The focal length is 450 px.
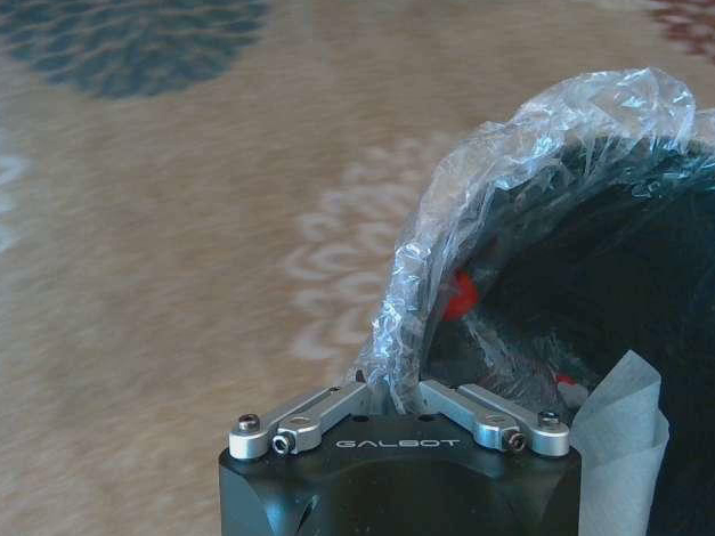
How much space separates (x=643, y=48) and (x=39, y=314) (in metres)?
0.941

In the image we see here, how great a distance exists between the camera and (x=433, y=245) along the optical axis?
159 mm

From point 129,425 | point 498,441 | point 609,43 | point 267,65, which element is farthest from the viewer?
point 609,43

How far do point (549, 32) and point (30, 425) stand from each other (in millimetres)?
875

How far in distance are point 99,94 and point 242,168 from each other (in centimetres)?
22.1

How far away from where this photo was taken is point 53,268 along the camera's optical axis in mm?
496

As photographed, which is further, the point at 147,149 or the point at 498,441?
the point at 147,149

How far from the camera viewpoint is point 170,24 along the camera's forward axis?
652mm

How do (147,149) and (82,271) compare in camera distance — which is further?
(147,149)

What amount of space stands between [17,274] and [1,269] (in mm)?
18

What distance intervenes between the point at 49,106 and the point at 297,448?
64.3 centimetres

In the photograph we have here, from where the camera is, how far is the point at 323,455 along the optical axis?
0.409 ft

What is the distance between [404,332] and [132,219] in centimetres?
46.9

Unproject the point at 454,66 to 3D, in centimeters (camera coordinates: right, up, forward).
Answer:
(14.5, 30.2, 67.4)

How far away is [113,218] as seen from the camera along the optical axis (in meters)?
0.527

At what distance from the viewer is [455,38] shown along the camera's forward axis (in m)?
0.698

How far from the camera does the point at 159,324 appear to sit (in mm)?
484

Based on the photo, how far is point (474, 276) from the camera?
0.657 feet

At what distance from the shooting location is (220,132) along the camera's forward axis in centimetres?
58.8

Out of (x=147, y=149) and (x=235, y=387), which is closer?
(x=235, y=387)

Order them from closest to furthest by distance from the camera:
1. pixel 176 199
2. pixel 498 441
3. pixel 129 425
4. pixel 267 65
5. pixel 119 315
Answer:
1. pixel 498 441
2. pixel 129 425
3. pixel 119 315
4. pixel 176 199
5. pixel 267 65

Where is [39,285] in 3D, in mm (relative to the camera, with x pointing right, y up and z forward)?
(-346, -19, 487)

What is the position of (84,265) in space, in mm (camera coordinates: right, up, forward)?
(-305, 3, 501)
